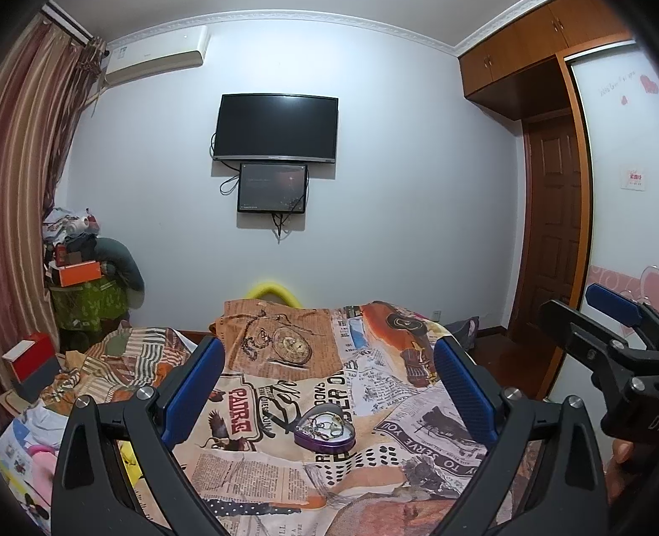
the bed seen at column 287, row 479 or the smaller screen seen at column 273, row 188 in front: bed
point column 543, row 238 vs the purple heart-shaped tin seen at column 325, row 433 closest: purple heart-shaped tin seen at column 325, row 433
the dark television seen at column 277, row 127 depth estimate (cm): 134
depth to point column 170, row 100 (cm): 122
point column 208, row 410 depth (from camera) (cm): 40
